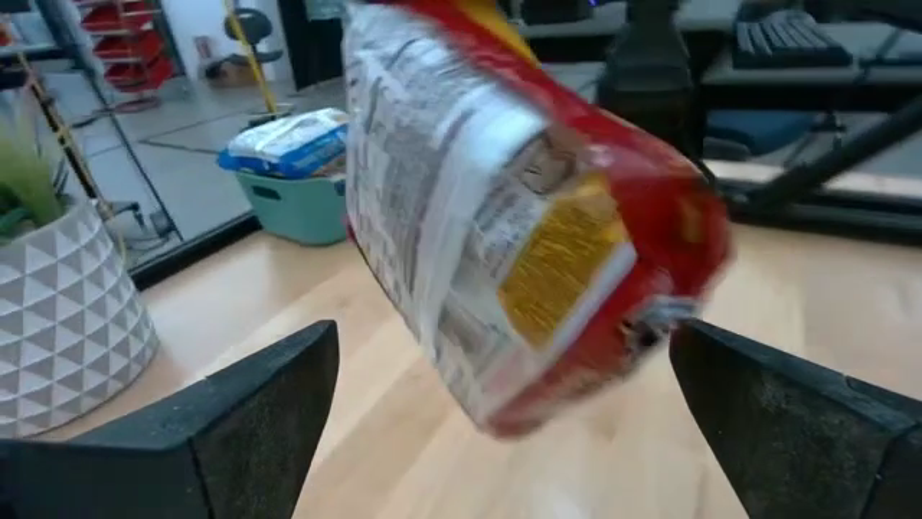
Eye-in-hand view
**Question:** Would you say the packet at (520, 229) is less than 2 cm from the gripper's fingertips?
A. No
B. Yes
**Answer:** A

